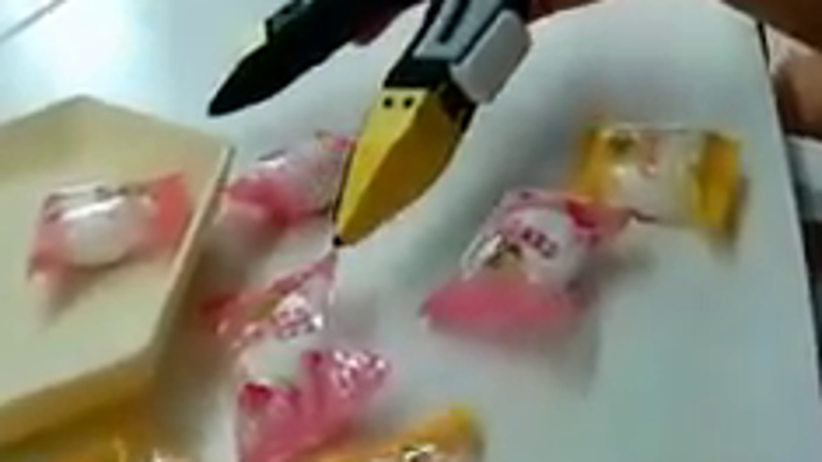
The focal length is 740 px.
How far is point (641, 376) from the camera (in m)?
0.205
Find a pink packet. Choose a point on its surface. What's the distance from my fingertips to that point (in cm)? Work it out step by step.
Where the fingertips would meet: pixel (395, 425), depth ≈ 12.4 cm
Pink packet: pixel (529, 260), depth ≈ 22.3 cm
Ahead = object depth - fingertip depth = 22.3 - 12.4 = 9.9 cm
Right of the fingertips ≈ 3.9 cm
Down from the fingertips ≈ -1.3 cm
Straight-line distance = √(ahead² + right² + down²) = √(9.9² + 3.9² + (-1.3)²) = 10.7 cm
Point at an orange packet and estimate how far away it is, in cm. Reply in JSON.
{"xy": [676, 176], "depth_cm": 25.6}
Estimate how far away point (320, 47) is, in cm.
32.7
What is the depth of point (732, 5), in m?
0.319
